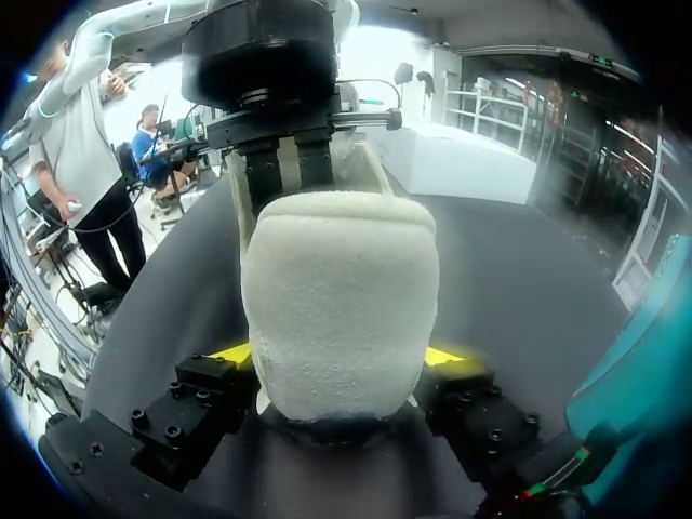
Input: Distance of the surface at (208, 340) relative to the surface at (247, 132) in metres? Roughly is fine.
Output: 0.14
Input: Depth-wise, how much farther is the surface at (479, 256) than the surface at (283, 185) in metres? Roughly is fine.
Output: 0.08
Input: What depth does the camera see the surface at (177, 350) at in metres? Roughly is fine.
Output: 0.13
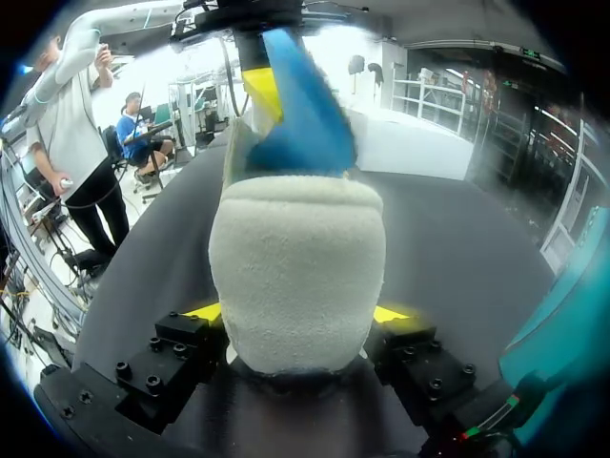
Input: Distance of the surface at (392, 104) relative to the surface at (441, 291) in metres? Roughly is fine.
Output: 5.21
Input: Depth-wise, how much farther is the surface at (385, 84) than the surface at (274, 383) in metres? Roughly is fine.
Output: 3.38
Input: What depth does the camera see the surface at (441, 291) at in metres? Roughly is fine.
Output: 0.15
